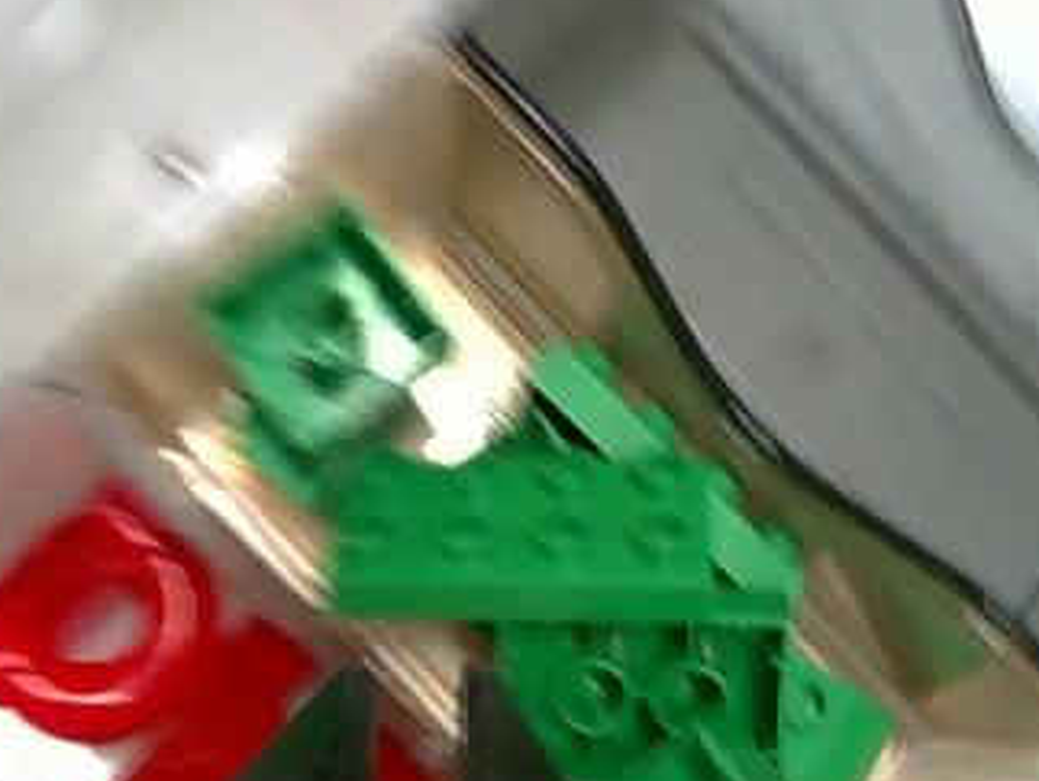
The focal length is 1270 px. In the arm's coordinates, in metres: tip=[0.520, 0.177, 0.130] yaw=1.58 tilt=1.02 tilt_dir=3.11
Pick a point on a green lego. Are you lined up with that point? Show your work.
Green lego: at (327, 334)
Where the gripper would land if lowered straight down: (406, 709)
Offset right in the picture ≈ -0.013 m
Offset up in the picture ≈ 0.062 m
Picture right, in the arm's axes = (cos(yaw), sin(yaw)) = (cos(1.58), sin(1.58)) = (-0.009, 1.000)
Picture up, in the arm's axes = (-sin(yaw), cos(yaw)) = (-1.000, -0.009)
Move = offset right × picture right + offset up × picture up = -0.013 × (-0.009, 1.000) + 0.062 × (-1.000, -0.009) = (-0.062, -0.014) m
Target = tip + move = (0.520, 0.177) + (-0.062, -0.014) = (0.458, 0.163) m
Distance to move = √((-0.062)² + (-0.014)²) = 0.064 m
Lined up (within 0.02 m)? 0.064 ≥ 0.02, so no
